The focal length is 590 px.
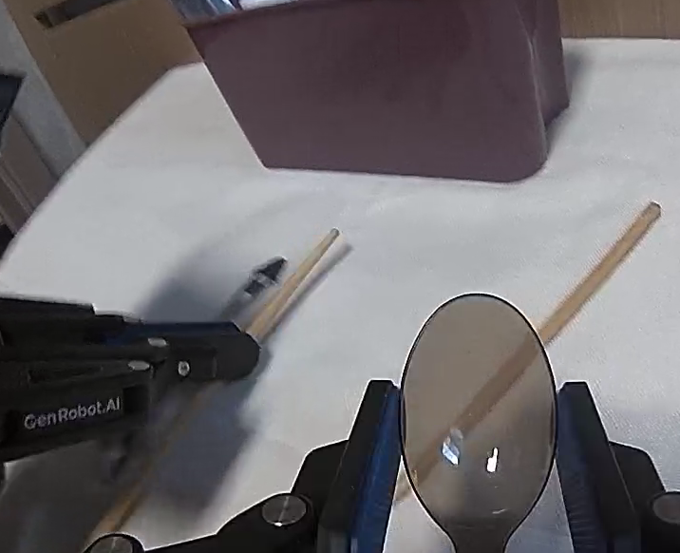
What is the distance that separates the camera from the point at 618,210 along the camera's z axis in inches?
8.77

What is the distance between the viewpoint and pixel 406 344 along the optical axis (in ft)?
0.729

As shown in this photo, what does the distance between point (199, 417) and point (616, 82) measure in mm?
271

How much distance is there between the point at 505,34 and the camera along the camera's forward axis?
20.6cm

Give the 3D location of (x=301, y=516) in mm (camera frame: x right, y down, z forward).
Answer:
(-7, 35, 82)

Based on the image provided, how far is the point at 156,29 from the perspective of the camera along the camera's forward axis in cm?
51.8

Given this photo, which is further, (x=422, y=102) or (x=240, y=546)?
(x=422, y=102)

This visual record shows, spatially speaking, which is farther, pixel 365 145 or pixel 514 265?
pixel 365 145

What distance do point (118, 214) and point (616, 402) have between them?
33.5 centimetres

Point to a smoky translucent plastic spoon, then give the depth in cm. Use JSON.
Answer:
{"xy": [481, 393], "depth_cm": 12.4}

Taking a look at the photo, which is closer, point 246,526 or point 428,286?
point 246,526

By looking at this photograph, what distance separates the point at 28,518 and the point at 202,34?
25.5cm

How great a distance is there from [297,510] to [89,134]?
2.520ft

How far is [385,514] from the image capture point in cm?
9.5

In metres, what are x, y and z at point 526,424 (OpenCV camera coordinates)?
(0.039, 0.032, 0.118)

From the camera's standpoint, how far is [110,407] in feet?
0.508

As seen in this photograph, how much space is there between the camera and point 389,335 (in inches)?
8.97

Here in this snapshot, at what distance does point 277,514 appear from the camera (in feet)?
0.270
